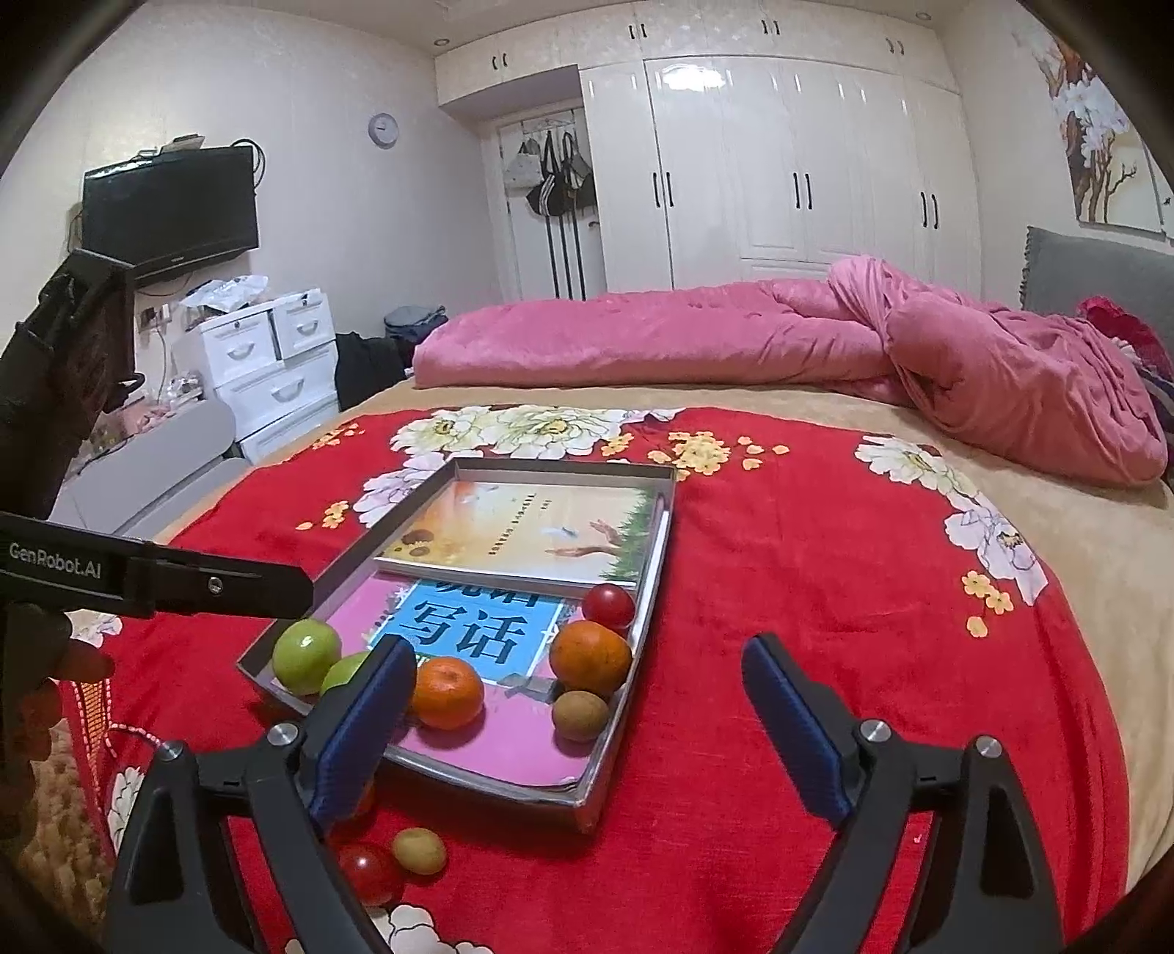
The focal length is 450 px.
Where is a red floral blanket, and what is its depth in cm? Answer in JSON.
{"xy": [894, 581], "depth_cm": 24.6}
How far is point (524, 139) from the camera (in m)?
2.481
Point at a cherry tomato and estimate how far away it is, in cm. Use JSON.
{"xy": [609, 604], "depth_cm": 25.5}
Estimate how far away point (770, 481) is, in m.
0.377
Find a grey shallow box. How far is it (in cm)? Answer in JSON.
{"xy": [580, 800], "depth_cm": 14.3}
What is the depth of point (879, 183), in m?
1.574
